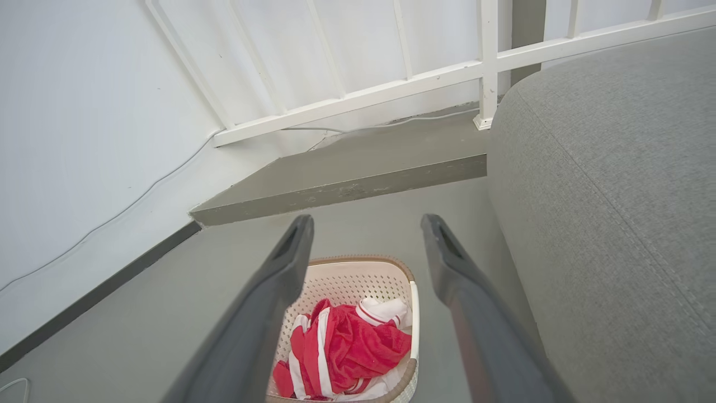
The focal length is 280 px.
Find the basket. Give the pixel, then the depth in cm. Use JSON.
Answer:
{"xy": [358, 279], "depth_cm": 51.5}

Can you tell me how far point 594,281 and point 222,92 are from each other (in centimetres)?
98.6

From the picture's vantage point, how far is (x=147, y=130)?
0.782 m

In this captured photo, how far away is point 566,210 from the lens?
26.4 cm

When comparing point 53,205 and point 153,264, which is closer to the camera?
point 53,205

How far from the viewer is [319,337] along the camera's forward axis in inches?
16.71

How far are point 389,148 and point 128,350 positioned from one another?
895 millimetres

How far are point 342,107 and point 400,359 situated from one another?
64.5cm

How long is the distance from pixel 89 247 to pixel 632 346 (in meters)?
1.186

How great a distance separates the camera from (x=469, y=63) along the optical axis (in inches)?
28.21

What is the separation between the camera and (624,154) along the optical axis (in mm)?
238

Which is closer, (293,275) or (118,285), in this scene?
(293,275)

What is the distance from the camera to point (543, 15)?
76.7cm

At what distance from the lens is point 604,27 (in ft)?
2.140

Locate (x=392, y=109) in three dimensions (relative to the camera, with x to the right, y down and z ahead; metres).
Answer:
(0.127, -0.332, 1.019)

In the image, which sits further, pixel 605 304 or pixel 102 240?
pixel 102 240

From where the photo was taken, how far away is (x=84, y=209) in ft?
2.490

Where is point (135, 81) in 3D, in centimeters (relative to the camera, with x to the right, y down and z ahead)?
(-60.7, -32.1, 72.3)
